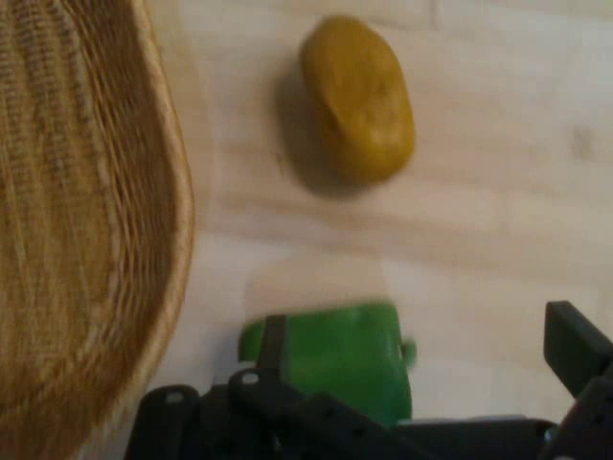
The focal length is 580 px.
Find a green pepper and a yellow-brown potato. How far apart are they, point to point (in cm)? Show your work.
Green pepper: at (335, 359), depth ≈ 26.8 cm
Yellow-brown potato: at (358, 96), depth ≈ 29.5 cm
Offset across the image ≈ 12.9 cm
Depth offset = 29.5 − 26.8 = 2.7 cm
Total distance = √(offset across the image² + depth offset²) = √(12.9² + 2.7²) = 13.2 cm
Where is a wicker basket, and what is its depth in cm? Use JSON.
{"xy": [77, 241], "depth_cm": 31.3}
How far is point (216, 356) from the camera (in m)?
0.310
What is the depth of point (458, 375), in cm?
31.7
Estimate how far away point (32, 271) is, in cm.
30.9
